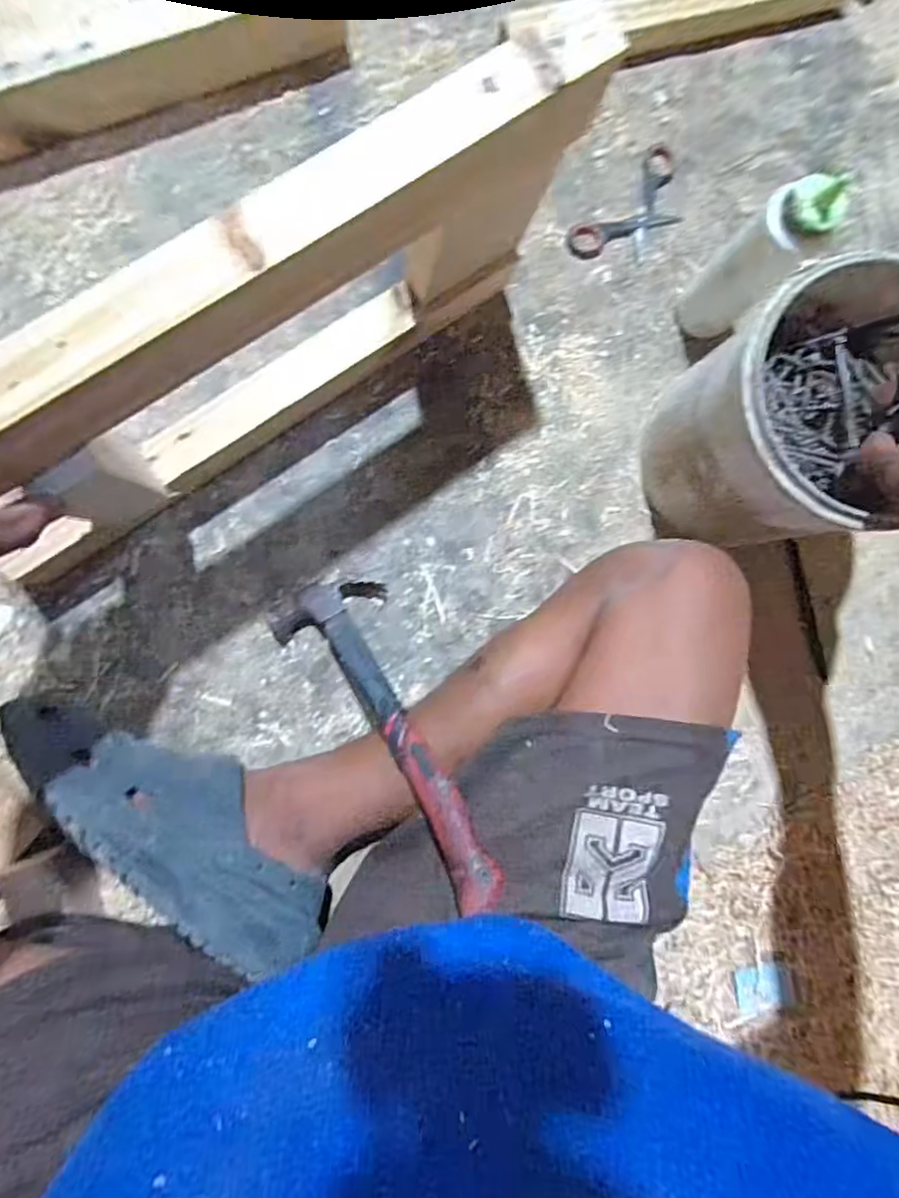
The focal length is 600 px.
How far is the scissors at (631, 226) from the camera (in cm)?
57.6
